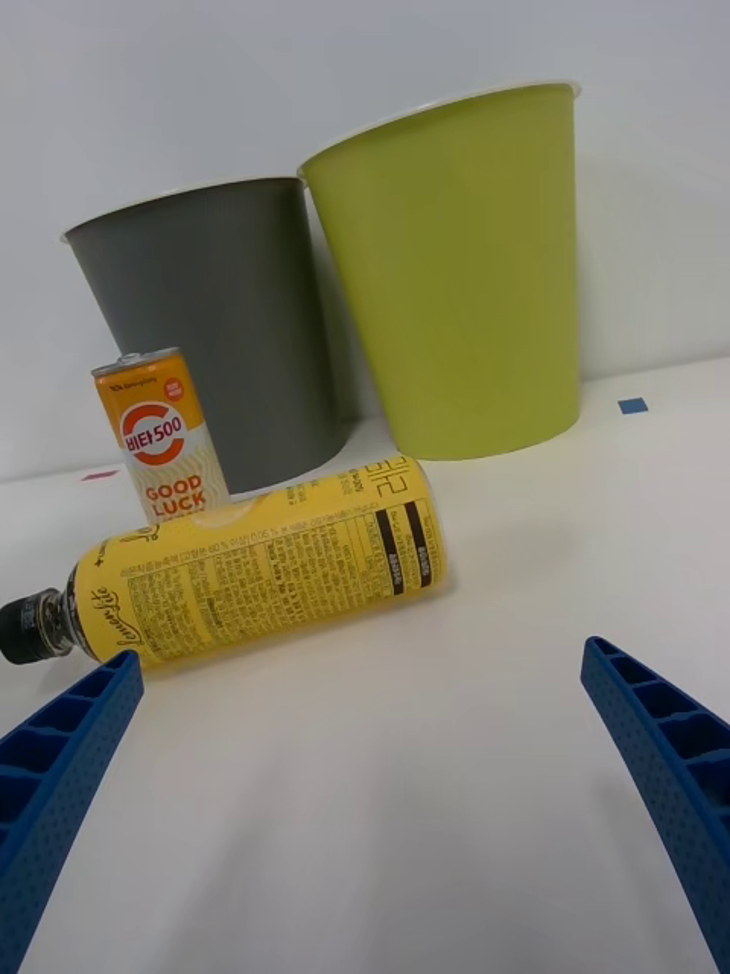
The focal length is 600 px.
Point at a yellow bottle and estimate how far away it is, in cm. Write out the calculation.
Pixel: (259, 579)
Opposite edges: (198, 513), (237, 648)
Size in the image = √((237 − 198)² + (648 − 513)²) = 141 px
Actual size ≈ 6.5 cm
Depth = focal length × actual size / size in the image = 600 × 6.5 / 141 = 27.7 cm
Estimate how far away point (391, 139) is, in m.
0.36
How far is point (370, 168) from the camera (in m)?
0.37
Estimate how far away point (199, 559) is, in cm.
25.6
